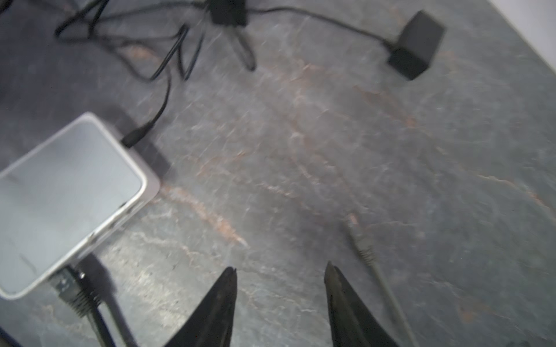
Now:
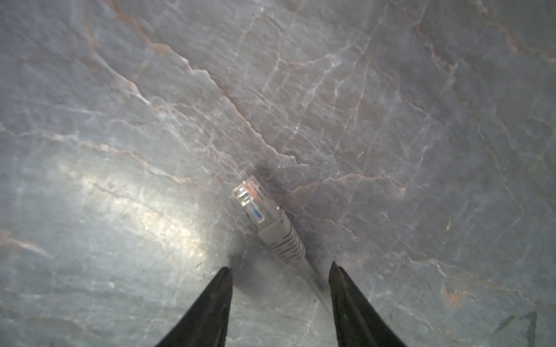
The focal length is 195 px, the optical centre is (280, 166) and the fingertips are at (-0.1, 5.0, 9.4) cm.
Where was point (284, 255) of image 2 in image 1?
[367, 258]
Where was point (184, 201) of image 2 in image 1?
[316, 224]
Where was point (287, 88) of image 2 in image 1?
[365, 177]
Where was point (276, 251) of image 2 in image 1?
[363, 256]
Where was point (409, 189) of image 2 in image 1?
[426, 233]
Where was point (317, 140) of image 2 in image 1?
[378, 202]
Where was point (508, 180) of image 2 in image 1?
[478, 235]
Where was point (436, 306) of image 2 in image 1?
[456, 321]
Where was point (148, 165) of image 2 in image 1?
[303, 204]
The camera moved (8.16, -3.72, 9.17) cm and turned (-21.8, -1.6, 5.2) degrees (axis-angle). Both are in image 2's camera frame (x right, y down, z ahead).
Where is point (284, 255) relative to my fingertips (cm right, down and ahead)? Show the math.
In image 1: (367, 258)
Lens distortion: small
Corrected for the turn = (367, 258) rotated by (21.8, 1.6, -5.2) degrees = (370, 171)
Shift in x = 370 − 284 = 86 px
Pixels from centre = 370 − 280 = 90 px
Depth = (focal length × move right − pixels from centre × move ahead) ÷ shift = (195 × 8.16 − 90 × 9.17) ÷ 86 = (1591.2 − 825.3) ÷ 86 = 765.9 ÷ 86 = 8.9 cm
Right of the camera ≈ 0.1 cm
Down from the camera ≈ 3.8 cm
From the fingertips = (right, down, depth) − fingertips = (0.1, 3.8, 8.9) − (-0.1, 5.0, 9.4) = (0.2, -1.2, -0.5) cm
Is that point where the fingertips would close? maybe
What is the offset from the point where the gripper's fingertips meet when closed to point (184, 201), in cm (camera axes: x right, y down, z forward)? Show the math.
In image 1: (316, 224)
Lens distortion: small
Corrected for the turn = (316, 224) rotated by (21.8, 1.6, -5.2) degrees = (322, 145)
Shift in x = 322 − 184 = 138 px
Pixels from centre = 322 − 280 = 42 px
Depth = (focal length × move right − pixels from centre × move ahead) ÷ shift = (195 × 8.16 − 42 × 9.17) ÷ 138 = (1591.2 − 385.14) ÷ 138 = 1206.06 ÷ 138 = 8.7 cm
Right of the camera = (x − centre x) × depth ÷ focal length = (184 − 280) × 8.7 ÷ 195 = -4.3 cm
Down from the camera = (y − centre y) × depth ÷ focal length = (201 − 166) × 8.7 ÷ 195 = 1.6 cm
From the fingertips = (right, down, depth) − fingertips = (-4.3, 1.6, 8.7) − (-0.1, 5.0, 9.4) = (-4.2, -3.4, -0.7) cm
Is that point where the fingertips would close? no
